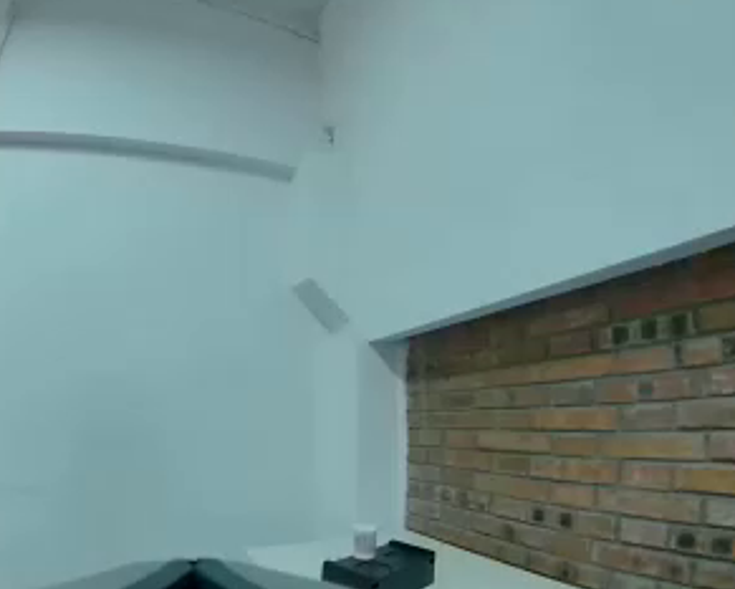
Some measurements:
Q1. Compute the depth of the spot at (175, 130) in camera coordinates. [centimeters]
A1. 129.6 centimeters.

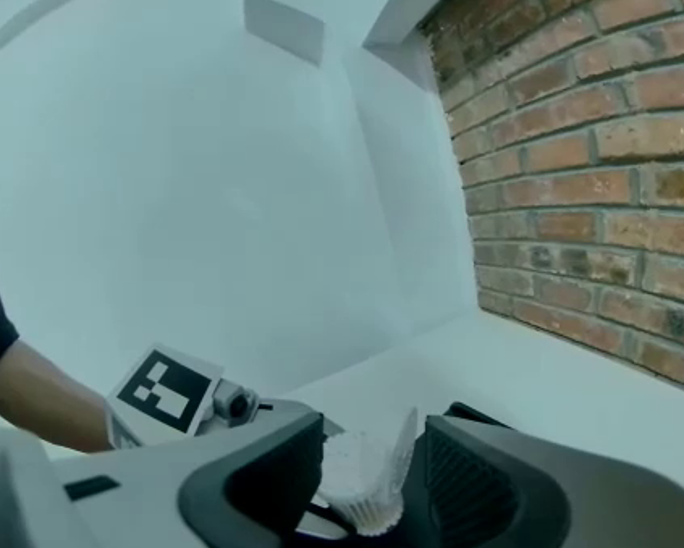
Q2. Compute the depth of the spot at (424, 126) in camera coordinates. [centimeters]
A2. 48.0 centimeters.

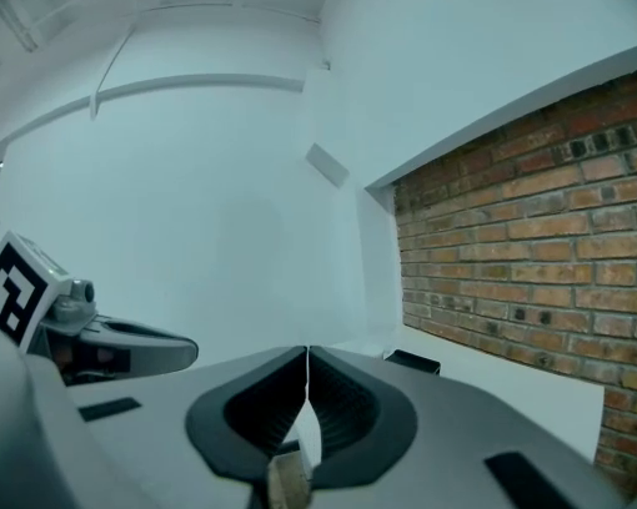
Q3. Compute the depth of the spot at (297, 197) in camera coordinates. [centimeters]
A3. 87.8 centimeters.

